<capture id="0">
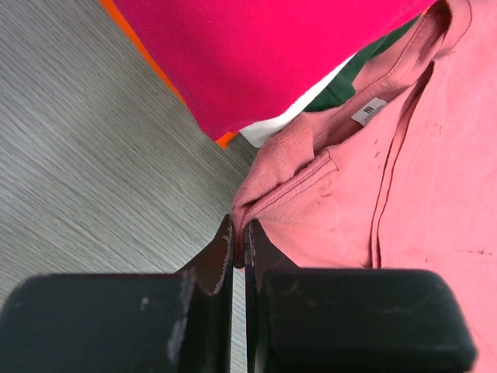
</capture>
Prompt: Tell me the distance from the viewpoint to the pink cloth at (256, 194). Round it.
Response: approximately 16 centimetres

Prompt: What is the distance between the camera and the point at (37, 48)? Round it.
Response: approximately 17 centimetres

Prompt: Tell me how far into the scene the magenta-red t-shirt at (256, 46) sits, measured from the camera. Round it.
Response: approximately 10 centimetres

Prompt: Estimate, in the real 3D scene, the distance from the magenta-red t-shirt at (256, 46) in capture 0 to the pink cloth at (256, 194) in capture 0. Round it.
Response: approximately 8 centimetres

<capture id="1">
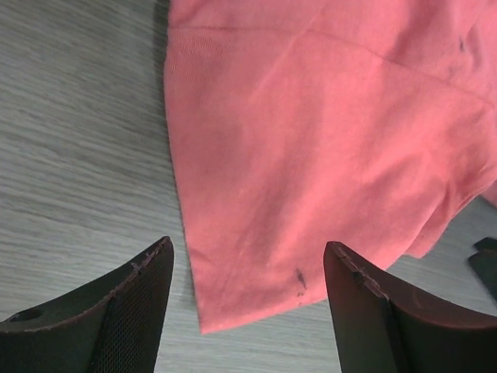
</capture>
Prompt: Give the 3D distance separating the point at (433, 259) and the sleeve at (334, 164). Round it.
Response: approximately 13 centimetres

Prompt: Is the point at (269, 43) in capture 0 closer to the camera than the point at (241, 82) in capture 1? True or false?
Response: true

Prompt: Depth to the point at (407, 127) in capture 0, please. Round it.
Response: approximately 23 centimetres

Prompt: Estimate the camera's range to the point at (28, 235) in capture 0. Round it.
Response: approximately 18 centimetres

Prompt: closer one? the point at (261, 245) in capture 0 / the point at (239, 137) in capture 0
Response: the point at (261, 245) in capture 0

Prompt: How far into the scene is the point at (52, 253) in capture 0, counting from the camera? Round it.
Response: approximately 19 centimetres

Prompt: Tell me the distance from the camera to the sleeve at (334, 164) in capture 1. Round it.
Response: approximately 19 centimetres

